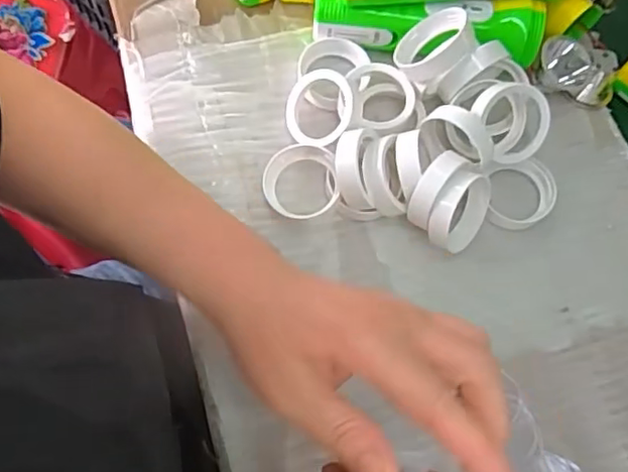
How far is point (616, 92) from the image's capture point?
17.85 inches

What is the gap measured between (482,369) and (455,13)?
0.264 m

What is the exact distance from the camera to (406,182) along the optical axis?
38.2 centimetres

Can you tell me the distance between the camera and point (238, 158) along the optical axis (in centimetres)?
41.3

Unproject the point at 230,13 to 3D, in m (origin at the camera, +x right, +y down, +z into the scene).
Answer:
(-0.065, -0.170, 0.465)

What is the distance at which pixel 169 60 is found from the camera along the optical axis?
442mm

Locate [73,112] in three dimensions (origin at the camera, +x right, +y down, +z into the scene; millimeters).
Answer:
(-135, -68, 332)

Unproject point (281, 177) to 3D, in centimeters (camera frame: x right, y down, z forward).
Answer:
(-2.3, -4.1, 41.8)

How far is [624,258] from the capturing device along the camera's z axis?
40.7 centimetres

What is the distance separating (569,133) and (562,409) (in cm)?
19.7

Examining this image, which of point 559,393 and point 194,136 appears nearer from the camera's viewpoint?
point 559,393

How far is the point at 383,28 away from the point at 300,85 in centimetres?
7.3

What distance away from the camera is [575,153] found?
433 millimetres

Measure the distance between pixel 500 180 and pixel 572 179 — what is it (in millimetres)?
50

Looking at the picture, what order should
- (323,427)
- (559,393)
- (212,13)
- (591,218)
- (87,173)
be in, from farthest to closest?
(212,13) → (591,218) → (559,393) → (87,173) → (323,427)

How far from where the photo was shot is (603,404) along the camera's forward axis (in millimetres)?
368

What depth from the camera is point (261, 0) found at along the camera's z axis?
1.535ft

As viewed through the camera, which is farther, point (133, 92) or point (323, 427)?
point (133, 92)

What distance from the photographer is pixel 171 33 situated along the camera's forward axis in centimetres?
45.1

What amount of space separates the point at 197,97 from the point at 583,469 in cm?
35.5

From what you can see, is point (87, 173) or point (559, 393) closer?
point (87, 173)

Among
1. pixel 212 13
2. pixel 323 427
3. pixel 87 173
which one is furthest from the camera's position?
pixel 212 13

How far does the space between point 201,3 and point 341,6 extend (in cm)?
11.3
